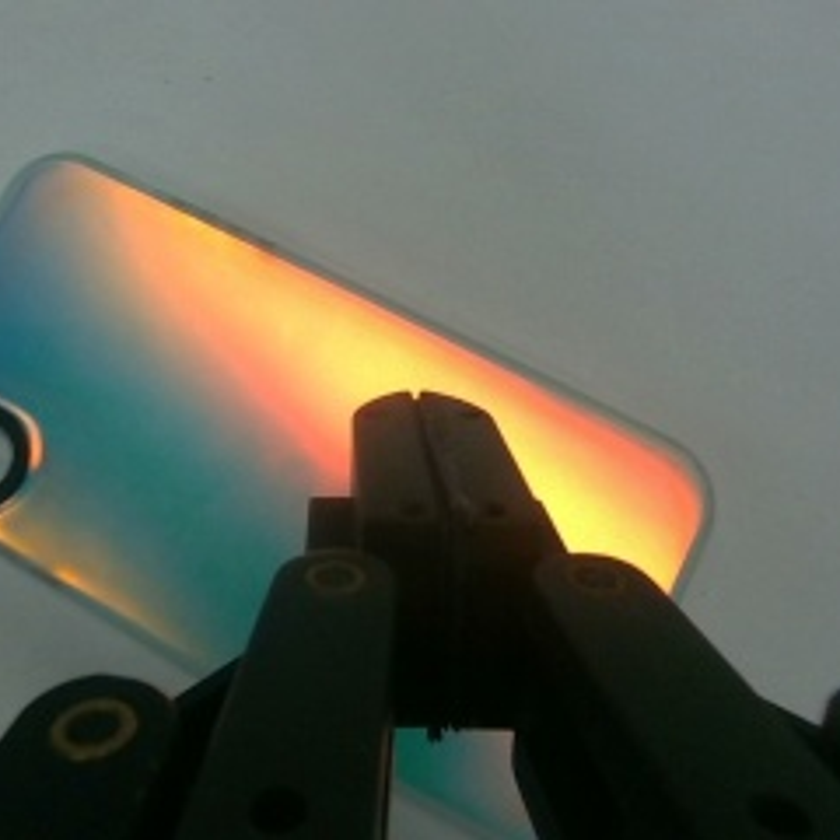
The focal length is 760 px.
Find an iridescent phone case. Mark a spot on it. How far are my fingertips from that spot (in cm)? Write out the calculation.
Where the fingertips would meet: at (405, 463), depth: about 11.2 cm
Iridescent phone case: at (169, 358), depth: about 15.1 cm
Ahead = object depth - fingertip depth = 15.1 - 11.2 = 3.9 cm
Right of the fingertips: about -4.4 cm
Down from the fingertips: about -1.9 cm
Total distance = sqrt(ahead^2 + right^2 + down^2) = sqrt(3.9^2 + (-4.4)^2 + (-1.9)^2) = 6.2 cm
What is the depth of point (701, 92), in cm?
15.5
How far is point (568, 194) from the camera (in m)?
0.15
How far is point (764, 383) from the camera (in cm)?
14.1
